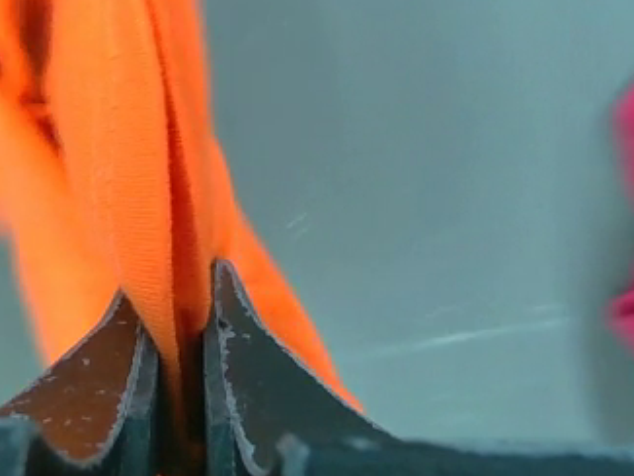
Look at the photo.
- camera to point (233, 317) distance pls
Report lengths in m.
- Approximately 0.111 meters.
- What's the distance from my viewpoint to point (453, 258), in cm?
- Looks like 34.1 centimeters.
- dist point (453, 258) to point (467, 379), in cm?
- ~5.1 centimeters
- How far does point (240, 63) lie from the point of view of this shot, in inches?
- Looks like 13.2 inches.
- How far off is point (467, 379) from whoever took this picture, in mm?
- Depth: 342 millimeters.
